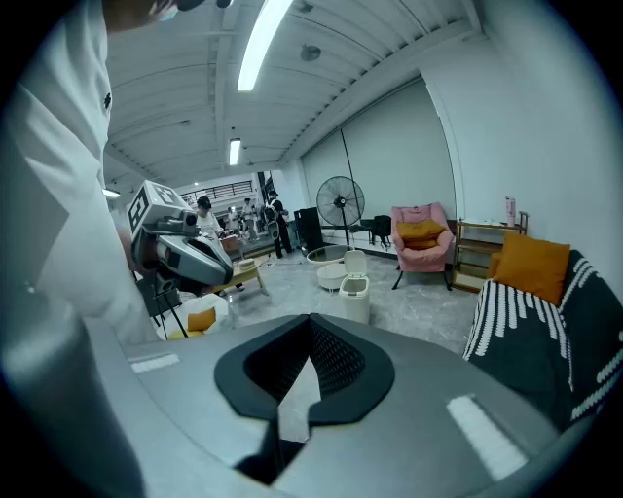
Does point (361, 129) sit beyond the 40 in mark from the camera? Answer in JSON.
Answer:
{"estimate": true}
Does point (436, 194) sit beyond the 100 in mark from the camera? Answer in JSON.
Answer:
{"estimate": false}
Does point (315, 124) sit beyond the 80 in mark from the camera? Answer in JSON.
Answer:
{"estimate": true}
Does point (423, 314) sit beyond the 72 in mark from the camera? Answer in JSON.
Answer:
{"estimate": false}
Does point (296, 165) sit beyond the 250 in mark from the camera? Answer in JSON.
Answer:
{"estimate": false}
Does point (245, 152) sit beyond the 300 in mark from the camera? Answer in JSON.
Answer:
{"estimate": false}
